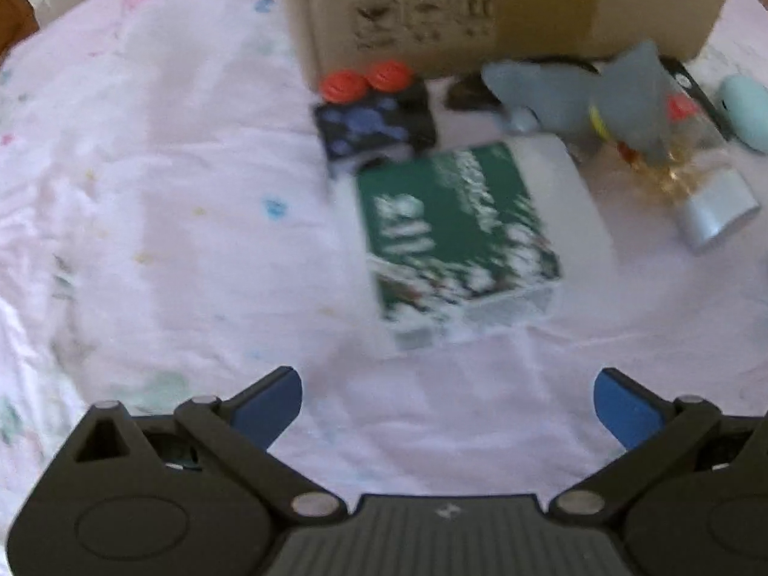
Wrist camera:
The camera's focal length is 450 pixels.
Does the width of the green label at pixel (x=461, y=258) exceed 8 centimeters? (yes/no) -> No.
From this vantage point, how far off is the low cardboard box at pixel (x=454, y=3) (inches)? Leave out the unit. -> 7.1
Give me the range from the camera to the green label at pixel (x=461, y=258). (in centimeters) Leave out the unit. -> 13.0
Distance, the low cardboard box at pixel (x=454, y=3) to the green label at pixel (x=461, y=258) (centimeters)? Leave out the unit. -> 12.6
